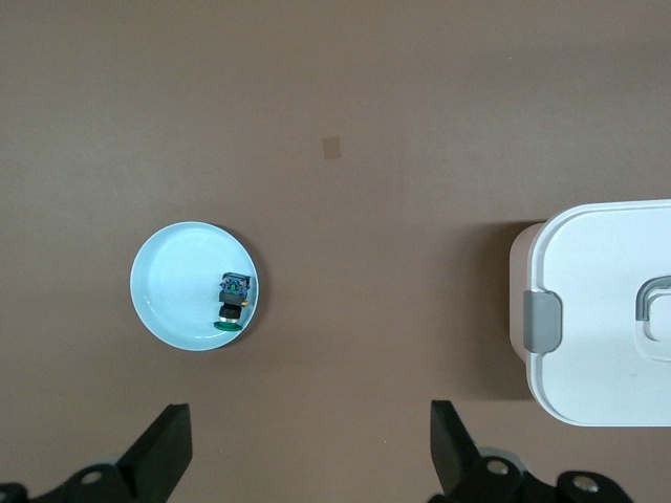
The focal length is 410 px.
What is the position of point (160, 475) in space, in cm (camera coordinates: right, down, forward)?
(-5.5, 6.8, 12.5)

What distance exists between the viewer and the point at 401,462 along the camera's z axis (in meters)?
0.60

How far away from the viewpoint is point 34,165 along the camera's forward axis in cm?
58.5

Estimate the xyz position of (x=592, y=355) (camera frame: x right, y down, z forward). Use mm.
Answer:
(260, 102, 412)

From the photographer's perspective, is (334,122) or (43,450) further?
(43,450)

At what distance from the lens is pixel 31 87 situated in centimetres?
57.4

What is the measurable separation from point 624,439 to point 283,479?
49.7cm

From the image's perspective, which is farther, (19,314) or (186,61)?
(19,314)

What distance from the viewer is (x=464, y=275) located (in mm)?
566

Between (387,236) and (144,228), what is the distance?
35.0 centimetres

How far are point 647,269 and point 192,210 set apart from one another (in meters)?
0.55

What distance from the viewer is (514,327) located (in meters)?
0.52

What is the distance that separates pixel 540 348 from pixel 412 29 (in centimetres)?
42.9

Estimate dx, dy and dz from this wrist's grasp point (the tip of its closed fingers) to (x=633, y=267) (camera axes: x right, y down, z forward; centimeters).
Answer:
(30.4, -5.1, 23.7)

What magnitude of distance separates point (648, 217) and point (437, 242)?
0.24 meters

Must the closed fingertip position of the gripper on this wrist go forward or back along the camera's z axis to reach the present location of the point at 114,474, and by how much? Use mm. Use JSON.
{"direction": "back", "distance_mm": 59}

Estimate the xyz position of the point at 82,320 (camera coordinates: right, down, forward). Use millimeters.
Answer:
(-384, 96, 603)

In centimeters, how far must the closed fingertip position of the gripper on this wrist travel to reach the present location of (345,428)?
47.3

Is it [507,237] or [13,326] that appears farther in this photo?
[13,326]

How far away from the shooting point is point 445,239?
1.846ft

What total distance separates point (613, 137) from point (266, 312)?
0.53 metres

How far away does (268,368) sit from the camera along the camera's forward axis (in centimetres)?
59.4

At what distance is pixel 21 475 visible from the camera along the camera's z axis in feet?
2.07

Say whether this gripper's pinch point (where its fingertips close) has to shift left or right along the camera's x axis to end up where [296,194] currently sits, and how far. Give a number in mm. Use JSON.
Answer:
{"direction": "left", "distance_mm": 49}

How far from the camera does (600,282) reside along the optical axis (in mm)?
404
